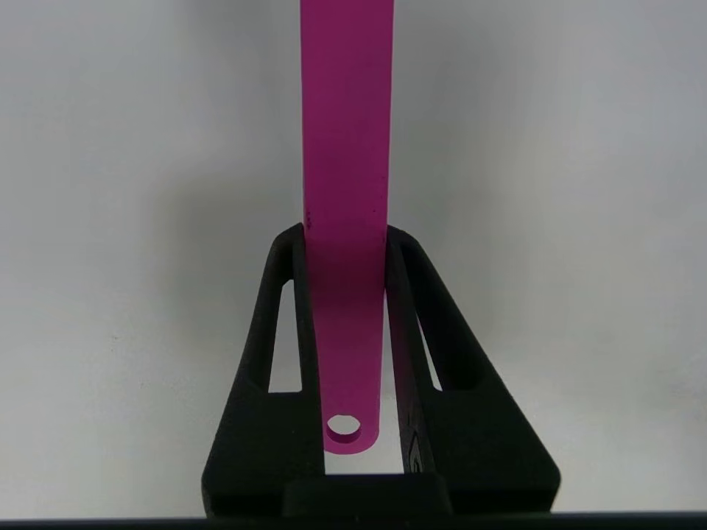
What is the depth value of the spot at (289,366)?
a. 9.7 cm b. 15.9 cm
b
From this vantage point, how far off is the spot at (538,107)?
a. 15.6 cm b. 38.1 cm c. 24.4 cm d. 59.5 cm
a
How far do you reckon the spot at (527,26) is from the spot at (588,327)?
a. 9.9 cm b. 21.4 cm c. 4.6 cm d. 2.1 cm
a
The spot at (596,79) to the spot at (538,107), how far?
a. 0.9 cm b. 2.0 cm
b
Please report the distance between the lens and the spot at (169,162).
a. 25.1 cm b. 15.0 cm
b
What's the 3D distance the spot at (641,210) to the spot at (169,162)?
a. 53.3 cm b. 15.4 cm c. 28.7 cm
b
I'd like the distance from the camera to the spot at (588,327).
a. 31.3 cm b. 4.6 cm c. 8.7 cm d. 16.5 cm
d
